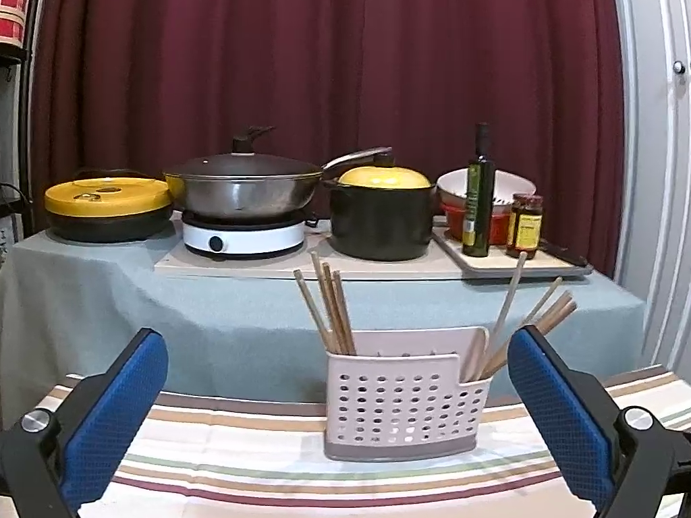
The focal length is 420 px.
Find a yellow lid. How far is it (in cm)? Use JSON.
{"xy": [366, 177], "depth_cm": 79.9}
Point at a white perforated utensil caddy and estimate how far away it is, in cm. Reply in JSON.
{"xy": [399, 403], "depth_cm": 40.9}
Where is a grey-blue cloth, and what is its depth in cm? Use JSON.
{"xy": [66, 308], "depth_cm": 63.0}
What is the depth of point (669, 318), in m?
0.84
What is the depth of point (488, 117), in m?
1.13
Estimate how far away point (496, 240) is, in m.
0.88
